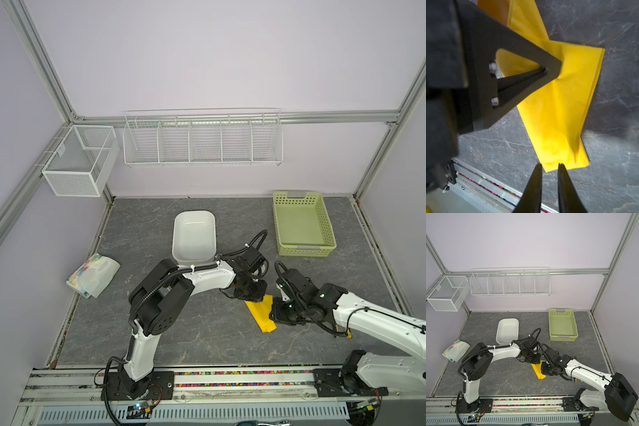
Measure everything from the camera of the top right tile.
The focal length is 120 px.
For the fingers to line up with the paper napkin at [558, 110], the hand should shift 1.1 cm right.
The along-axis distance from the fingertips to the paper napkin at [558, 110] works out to 4.9 cm.
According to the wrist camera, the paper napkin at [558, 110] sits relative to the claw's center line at 2.3 cm up.
